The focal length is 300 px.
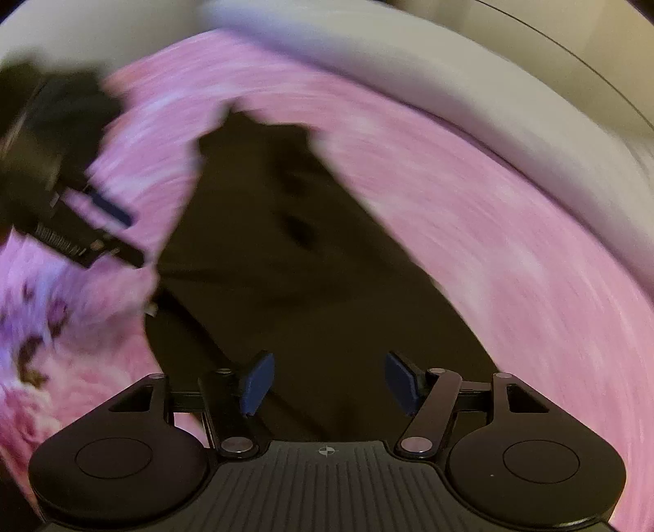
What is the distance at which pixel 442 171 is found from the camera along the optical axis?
0.34m

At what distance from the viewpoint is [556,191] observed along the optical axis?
343 mm

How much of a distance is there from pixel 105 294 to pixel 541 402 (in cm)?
32.3

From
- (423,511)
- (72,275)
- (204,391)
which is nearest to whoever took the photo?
(423,511)

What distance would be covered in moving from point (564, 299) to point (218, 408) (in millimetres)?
388

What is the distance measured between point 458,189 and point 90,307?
43.3 centimetres

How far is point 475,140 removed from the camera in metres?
0.39

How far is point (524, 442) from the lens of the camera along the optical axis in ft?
0.15

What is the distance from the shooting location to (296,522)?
0.04 meters

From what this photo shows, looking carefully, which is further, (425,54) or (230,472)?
(425,54)

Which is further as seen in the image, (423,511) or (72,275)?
(72,275)

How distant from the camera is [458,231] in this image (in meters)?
0.29

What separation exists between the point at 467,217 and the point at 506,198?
0.309 ft

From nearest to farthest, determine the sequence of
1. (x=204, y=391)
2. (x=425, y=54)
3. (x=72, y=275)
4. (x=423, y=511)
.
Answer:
1. (x=423, y=511)
2. (x=204, y=391)
3. (x=72, y=275)
4. (x=425, y=54)

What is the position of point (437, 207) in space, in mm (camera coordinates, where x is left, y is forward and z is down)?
(-135, 307, -79)

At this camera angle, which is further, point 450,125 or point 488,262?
point 450,125

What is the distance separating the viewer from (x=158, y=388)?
0.07 metres

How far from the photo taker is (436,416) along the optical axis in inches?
2.49

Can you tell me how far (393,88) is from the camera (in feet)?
1.37

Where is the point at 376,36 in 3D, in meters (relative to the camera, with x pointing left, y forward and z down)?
(-0.103, 0.386, -0.427)

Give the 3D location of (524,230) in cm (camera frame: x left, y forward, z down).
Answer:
(-26.7, 31.0, -6.1)

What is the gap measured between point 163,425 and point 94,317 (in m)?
0.24

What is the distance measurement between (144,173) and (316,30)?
1.374 feet
